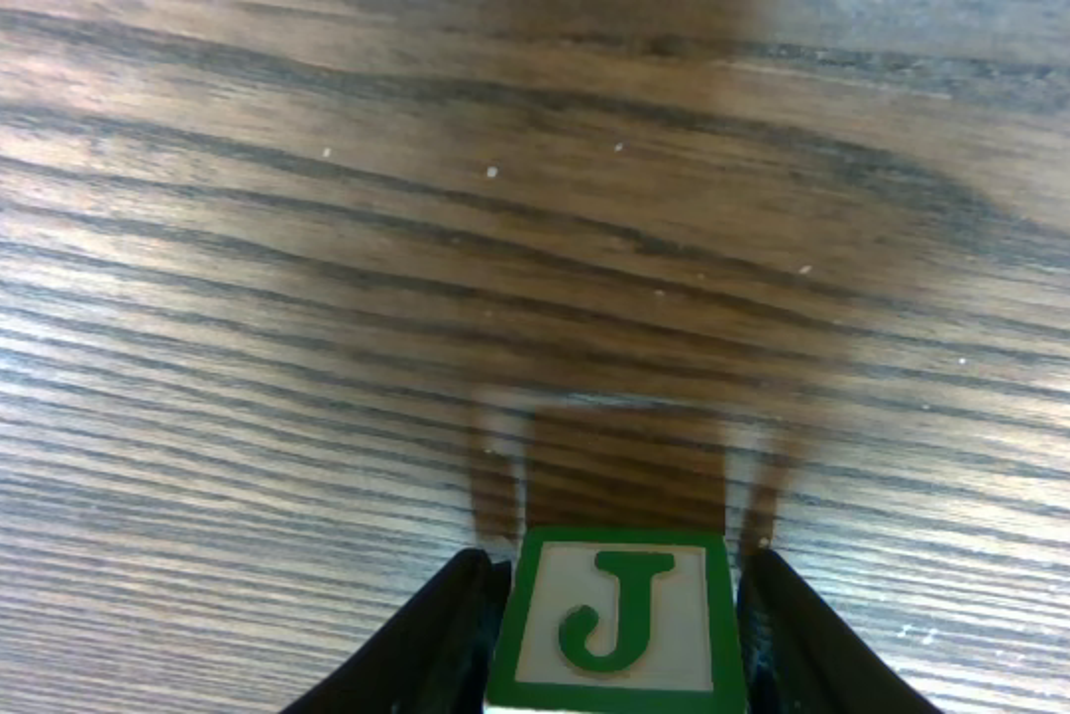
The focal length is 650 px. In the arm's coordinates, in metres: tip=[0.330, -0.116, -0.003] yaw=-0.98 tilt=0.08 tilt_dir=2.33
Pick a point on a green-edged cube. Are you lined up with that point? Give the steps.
Green-edged cube: at (619, 643)
Spot straight below the gripper: (597, 560)
Offset right in the image ≈ 0.004 m
Offset up in the image ≈ 0.006 m, after correcting for the viewing angle (in raw pixels, the point is below the landing spot)
Image right, in the arm's axes = (cos(yaw), sin(yaw)) = (cos(-0.98), sin(-0.98)) = (0.557, -0.830)
Image up, in the arm's axes = (-sin(yaw), cos(yaw)) = (0.830, 0.557)
Move = offset right × image right + offset up × image up = 0.004 × (0.557, -0.830) + 0.006 × (0.830, 0.557) = (0.007, 0.000) m
New position = tip + move = (0.330, -0.116) + (0.007, 0.000) = (0.337, -0.116) m
Distance to move = √(0.007² + 0.000²) = 0.007 m
Lined up (within 0.02 m)? 0.007 < 0.02, so yes
